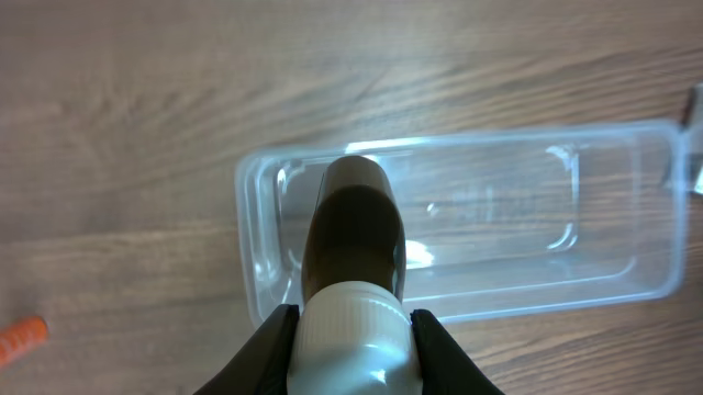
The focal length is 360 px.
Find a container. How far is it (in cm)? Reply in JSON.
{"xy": [543, 214], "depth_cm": 35.9}
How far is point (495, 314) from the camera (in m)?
0.367
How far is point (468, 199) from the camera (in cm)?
35.1
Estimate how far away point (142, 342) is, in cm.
34.1
